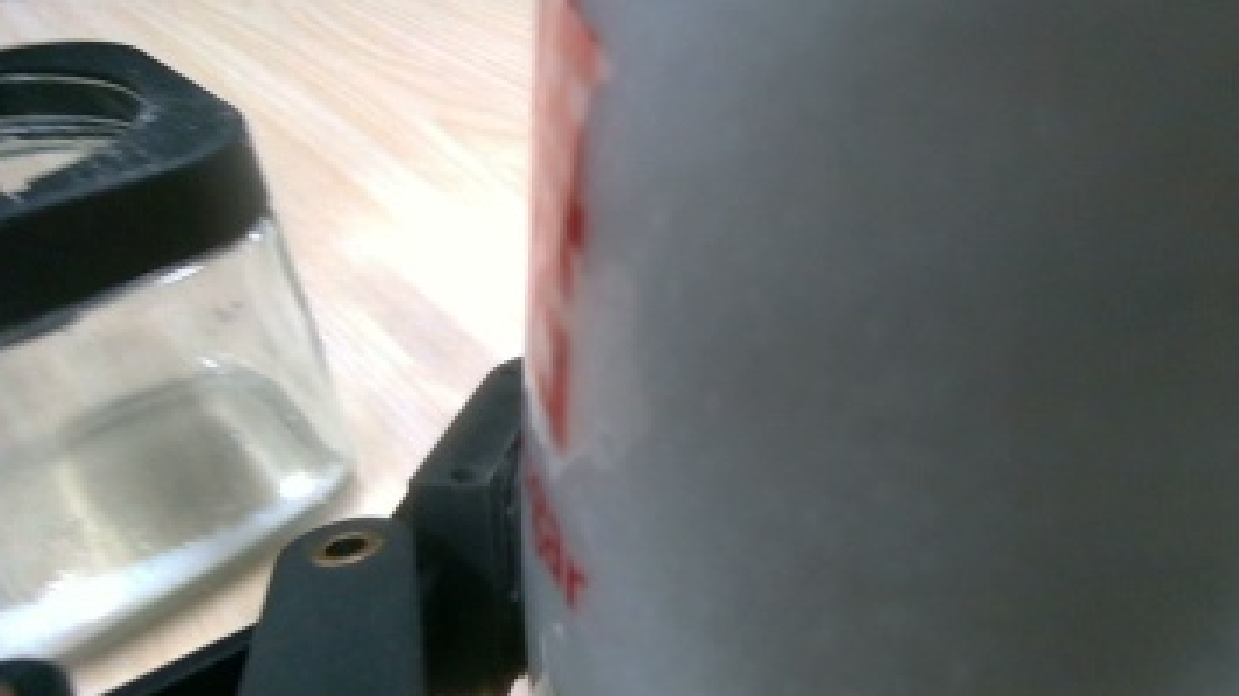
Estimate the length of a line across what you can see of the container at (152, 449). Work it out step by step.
Physical size: about 10.2 cm
Opposite edges: (152, 61), (152, 606)
Apparent size = 606 - 61 = 545 px
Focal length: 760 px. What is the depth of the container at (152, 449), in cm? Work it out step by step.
Depth = focal length * physical size / apparent size = 760 * 10.2 / 545 = 14.2 cm
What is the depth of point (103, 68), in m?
0.136
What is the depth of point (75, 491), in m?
0.128
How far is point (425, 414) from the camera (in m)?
0.191
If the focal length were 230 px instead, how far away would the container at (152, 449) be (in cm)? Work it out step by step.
Depth = focal length * physical size / apparent size = 230 * 10.2 / 545 = 4.3 cm
